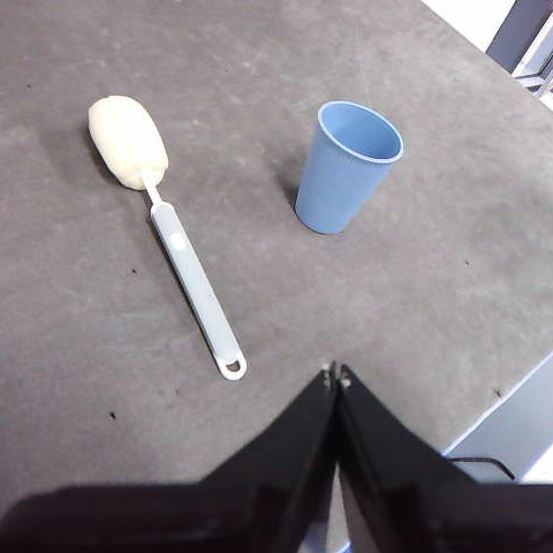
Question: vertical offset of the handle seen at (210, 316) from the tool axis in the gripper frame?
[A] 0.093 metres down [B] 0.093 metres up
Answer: A

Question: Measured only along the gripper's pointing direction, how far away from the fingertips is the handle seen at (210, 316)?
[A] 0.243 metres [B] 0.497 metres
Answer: A

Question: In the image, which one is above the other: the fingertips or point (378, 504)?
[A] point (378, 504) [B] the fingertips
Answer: B

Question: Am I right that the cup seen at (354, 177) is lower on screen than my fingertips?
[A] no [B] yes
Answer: A

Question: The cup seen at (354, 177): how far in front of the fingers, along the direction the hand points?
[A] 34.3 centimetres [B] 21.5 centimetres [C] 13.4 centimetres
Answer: A

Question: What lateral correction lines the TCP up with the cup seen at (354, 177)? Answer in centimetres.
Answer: 1.6 centimetres to the right

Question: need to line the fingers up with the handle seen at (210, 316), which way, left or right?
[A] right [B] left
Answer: B

